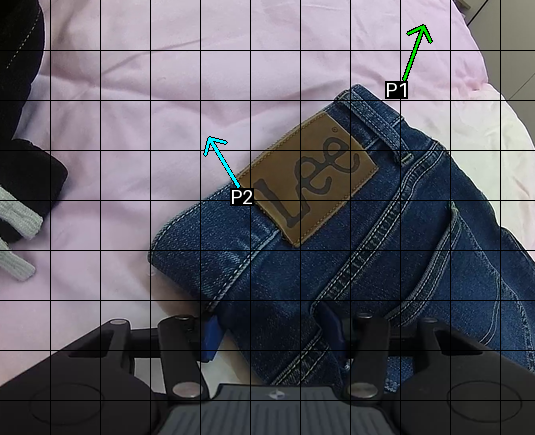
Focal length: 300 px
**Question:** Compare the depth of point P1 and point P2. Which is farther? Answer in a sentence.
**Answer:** The farther one is point P1.

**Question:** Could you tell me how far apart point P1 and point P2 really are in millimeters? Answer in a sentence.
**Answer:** It's about 406 millimetres.

